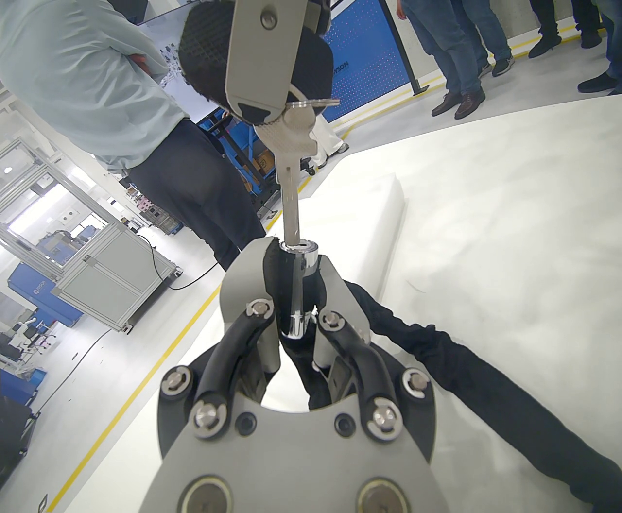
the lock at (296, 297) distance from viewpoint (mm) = 109
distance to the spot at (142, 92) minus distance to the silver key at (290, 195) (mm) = 562
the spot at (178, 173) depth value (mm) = 765
